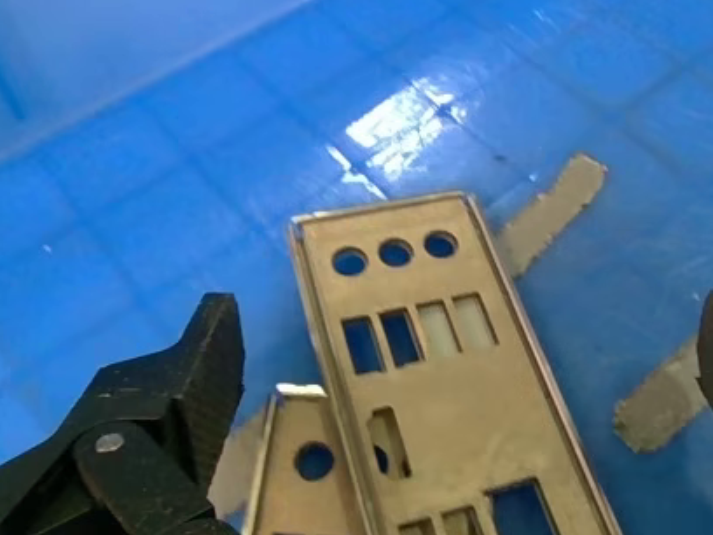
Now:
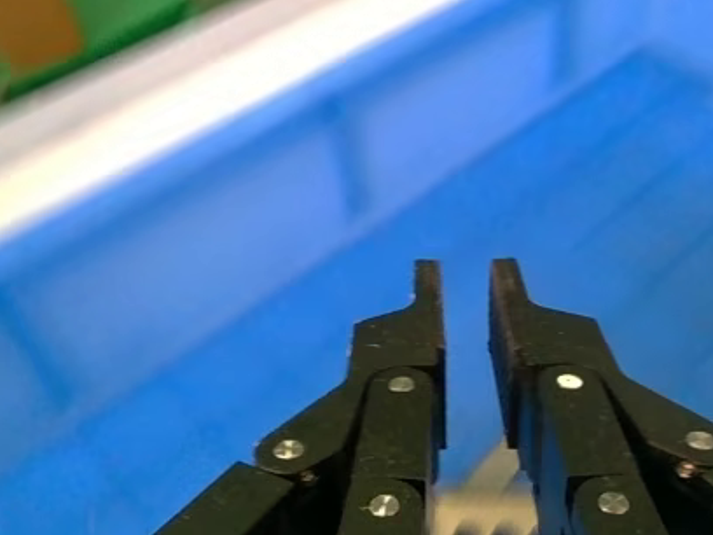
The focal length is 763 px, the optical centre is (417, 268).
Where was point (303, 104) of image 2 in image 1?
out of view
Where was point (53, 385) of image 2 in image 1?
[7, 94]
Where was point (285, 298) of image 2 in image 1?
[297, 29]
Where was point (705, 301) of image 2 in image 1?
out of view
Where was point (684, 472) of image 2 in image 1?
on the gripper
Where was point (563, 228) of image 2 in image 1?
out of view
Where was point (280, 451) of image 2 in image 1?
on the gripper
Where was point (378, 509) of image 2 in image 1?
on the gripper
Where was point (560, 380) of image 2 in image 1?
on the gripper
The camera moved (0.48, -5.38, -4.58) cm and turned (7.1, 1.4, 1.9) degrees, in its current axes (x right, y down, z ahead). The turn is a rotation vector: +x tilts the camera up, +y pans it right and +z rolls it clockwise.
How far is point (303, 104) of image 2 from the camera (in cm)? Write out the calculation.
In image 1: out of view, so can't triangulate
Estimated depth ≈ 25.5 cm
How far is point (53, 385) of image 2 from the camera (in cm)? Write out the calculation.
In image 1: (7, 94)
Lens distortion: small
With the camera's turn undone = (7, 94) rotated by (-7.1, -1.4, -1.9) degrees = (-13, 203)
Parallax in y = 203 − 385 = -182 px
Pixels from centre = 203 − 268 = -65 px
Depth = (focal length × move down − pixels from centre × move ahead) / parallax = (763 × (-5.38) − (-65) × (-4.58)) / (-182) = (-4104.94 − 297.7) / (-182) = -4402.64 / (-182) = 24.2 cm
